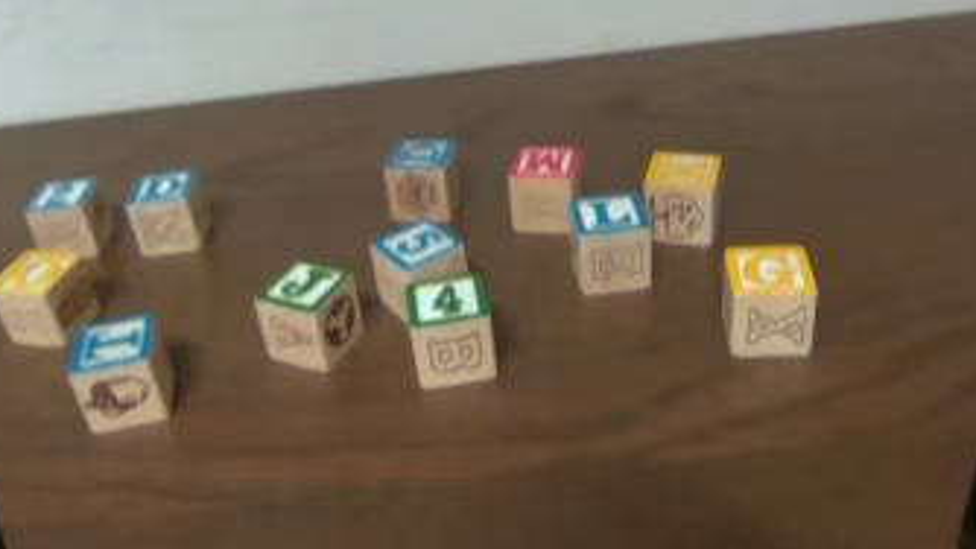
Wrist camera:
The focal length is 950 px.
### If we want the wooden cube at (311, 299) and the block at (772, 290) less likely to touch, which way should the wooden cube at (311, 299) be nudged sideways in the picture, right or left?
left

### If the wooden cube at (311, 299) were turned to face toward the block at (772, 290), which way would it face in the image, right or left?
right

